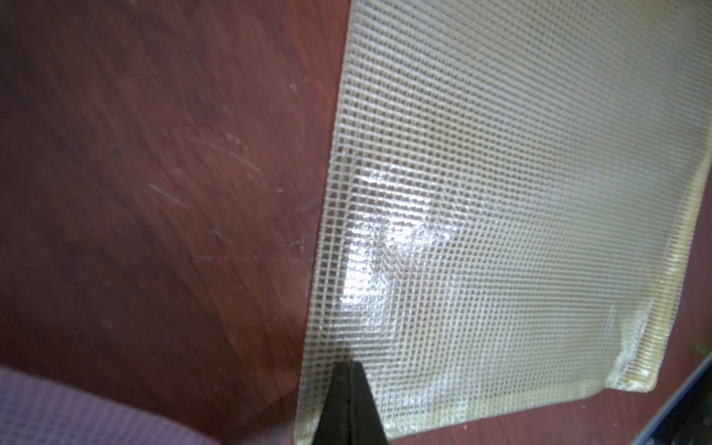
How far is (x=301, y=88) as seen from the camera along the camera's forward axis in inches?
3.02

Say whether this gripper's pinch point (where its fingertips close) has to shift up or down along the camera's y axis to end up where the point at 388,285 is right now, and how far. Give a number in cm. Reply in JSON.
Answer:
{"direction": "up", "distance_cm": 2.9}

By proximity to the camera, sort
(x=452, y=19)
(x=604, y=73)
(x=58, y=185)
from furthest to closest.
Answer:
(x=604, y=73) → (x=452, y=19) → (x=58, y=185)

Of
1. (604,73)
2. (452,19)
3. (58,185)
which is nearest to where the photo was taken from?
(58,185)

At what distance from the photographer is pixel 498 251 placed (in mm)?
111

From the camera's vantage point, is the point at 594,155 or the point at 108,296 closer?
the point at 108,296

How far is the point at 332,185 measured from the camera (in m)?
0.08

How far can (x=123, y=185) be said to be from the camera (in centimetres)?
6.6

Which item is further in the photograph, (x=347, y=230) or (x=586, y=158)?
(x=586, y=158)

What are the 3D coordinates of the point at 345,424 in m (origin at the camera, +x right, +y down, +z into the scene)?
(-0.002, 0.049, 0.065)

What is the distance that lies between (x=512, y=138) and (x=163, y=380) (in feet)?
0.49

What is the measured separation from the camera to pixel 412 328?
4.05 inches

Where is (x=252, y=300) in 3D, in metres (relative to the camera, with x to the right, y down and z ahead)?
(-0.032, 0.023, 0.081)

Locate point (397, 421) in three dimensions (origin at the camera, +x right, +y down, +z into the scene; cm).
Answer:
(2.0, 8.0, 10.8)

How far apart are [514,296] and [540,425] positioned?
9.0 centimetres

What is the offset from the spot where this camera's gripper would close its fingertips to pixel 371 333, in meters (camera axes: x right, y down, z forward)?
(0.007, -0.011, 0.002)

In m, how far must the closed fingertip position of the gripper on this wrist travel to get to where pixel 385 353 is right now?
0.01

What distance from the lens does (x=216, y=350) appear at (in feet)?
0.26

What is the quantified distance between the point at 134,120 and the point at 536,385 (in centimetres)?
20.5

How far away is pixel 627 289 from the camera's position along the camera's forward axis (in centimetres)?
15.2

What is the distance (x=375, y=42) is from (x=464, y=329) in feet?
0.37

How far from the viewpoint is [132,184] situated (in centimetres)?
6.7

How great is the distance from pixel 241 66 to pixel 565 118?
0.440ft

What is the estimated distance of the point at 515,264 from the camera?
115mm

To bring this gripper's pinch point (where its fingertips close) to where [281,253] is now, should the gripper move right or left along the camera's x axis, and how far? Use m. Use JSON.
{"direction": "left", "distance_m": 0.023}

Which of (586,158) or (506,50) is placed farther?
(586,158)

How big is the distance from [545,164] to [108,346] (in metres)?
0.17
